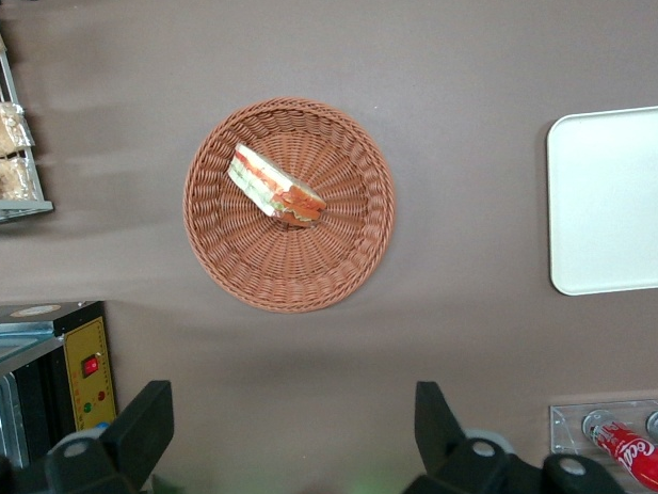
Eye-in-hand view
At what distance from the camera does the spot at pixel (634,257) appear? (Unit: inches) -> 24.4 in
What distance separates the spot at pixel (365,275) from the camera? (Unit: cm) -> 59.1 cm
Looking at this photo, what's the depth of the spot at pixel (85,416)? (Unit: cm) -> 59.7 cm
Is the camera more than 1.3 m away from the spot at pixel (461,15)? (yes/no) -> no
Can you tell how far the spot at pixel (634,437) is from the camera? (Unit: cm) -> 56.4 cm
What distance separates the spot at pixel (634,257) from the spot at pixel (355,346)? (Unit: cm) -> 44.2 cm
